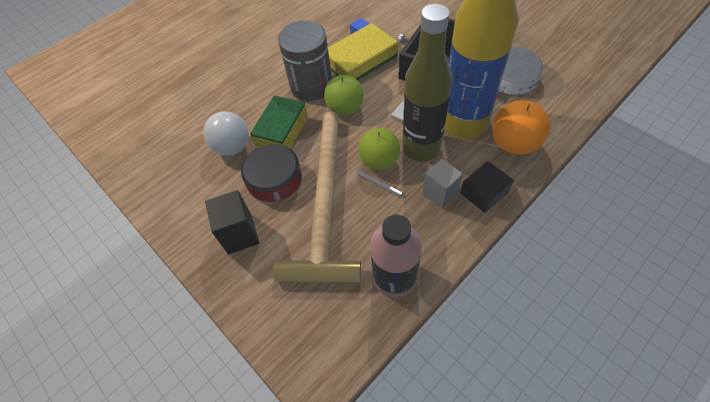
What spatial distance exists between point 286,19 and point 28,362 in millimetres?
1233

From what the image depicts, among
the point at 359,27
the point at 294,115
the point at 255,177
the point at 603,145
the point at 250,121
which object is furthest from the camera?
the point at 603,145

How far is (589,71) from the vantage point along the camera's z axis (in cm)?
73.3

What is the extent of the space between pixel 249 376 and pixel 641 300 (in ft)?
3.73

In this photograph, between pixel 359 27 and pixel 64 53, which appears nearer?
pixel 359 27

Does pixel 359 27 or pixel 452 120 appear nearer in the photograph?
pixel 452 120

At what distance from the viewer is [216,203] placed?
558mm

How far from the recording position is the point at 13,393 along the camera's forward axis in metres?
1.22

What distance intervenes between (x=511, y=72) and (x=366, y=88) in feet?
0.78

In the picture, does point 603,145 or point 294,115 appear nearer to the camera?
point 294,115

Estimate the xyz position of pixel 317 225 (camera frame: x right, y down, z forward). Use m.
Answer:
(-0.050, 0.033, 0.579)

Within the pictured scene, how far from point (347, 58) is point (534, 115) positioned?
0.33m

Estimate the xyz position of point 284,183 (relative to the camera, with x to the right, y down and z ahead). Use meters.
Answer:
(-0.100, -0.024, 0.609)

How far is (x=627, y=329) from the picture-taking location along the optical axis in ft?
3.95

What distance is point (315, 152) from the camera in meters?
0.68

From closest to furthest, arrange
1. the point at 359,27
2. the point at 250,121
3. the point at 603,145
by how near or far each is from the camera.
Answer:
1. the point at 250,121
2. the point at 359,27
3. the point at 603,145

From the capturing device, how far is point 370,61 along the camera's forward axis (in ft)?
2.45

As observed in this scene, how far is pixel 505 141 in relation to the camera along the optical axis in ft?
2.02

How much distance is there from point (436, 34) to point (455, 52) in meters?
0.09

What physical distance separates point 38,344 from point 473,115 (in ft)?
4.62

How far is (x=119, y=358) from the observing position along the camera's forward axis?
4.113 ft

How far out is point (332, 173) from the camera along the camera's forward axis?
0.63 metres

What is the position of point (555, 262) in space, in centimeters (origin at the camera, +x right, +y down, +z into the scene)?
(61.3, 18.8, 132.3)
